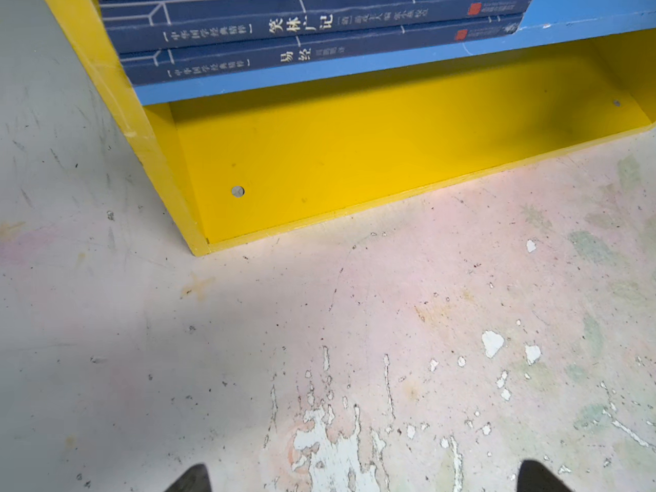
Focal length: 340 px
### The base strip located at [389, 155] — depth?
31.5 cm

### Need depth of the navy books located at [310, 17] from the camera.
14.5 cm

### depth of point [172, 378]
23.5 cm

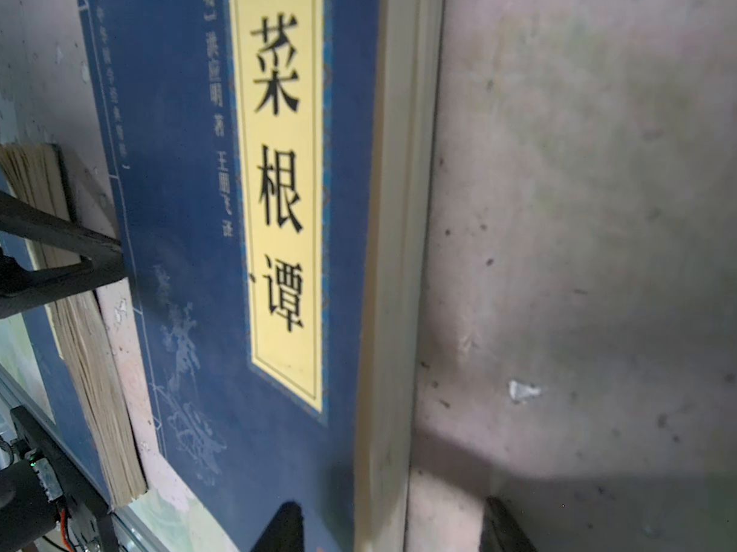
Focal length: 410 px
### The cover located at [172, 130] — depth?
12.3 cm

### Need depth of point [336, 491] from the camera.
10.2 cm

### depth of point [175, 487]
21.4 cm

